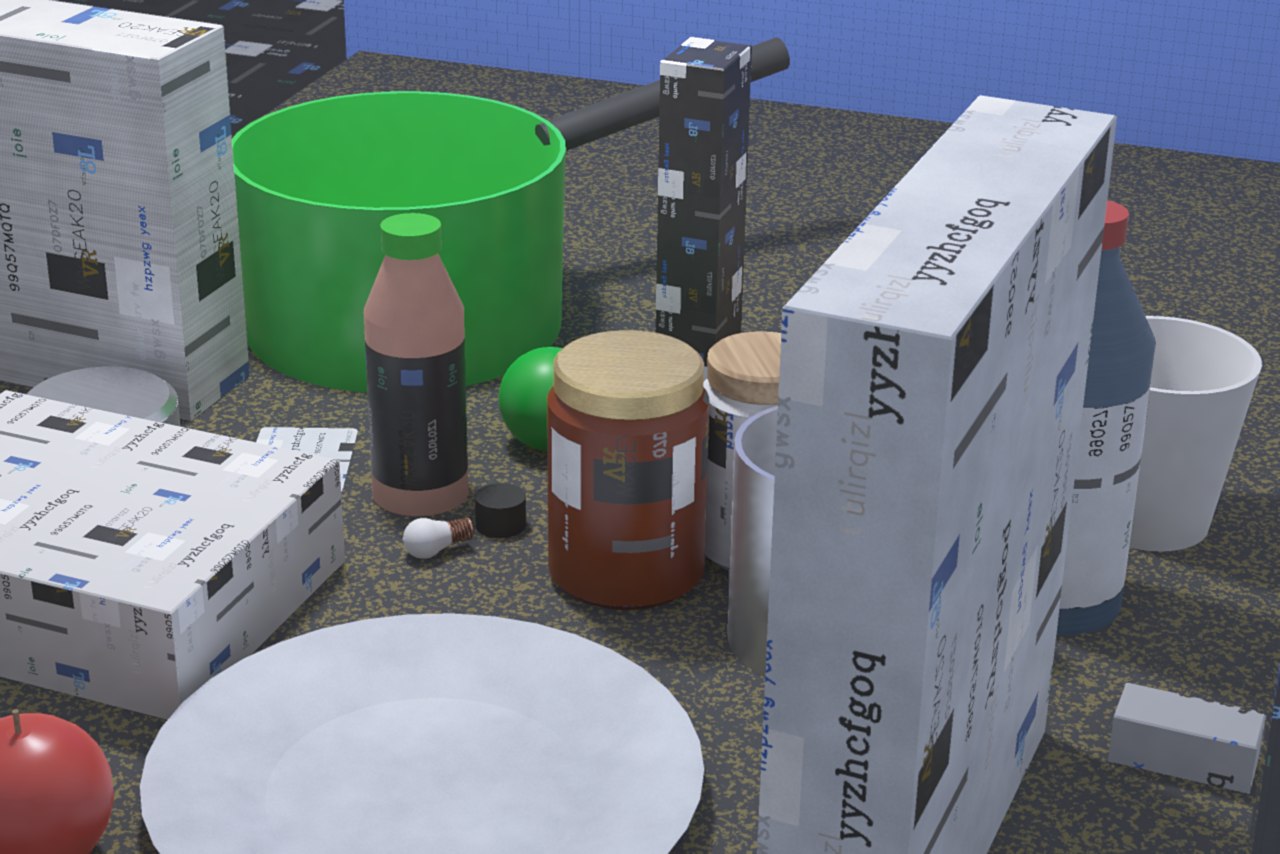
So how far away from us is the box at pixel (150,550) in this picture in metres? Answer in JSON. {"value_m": 1.012}
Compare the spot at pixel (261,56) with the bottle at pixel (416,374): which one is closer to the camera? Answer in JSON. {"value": "bottle at pixel (416,374)"}
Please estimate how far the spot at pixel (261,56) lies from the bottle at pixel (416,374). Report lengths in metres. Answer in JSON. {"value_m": 3.565}
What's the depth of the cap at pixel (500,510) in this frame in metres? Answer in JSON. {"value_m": 1.135}
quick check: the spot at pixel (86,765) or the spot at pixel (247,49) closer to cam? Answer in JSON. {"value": "spot at pixel (86,765)"}
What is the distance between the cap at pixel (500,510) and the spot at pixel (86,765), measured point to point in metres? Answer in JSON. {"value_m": 0.307}
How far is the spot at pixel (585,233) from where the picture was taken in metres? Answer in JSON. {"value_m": 1.505}
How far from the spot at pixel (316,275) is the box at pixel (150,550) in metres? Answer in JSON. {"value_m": 0.288}
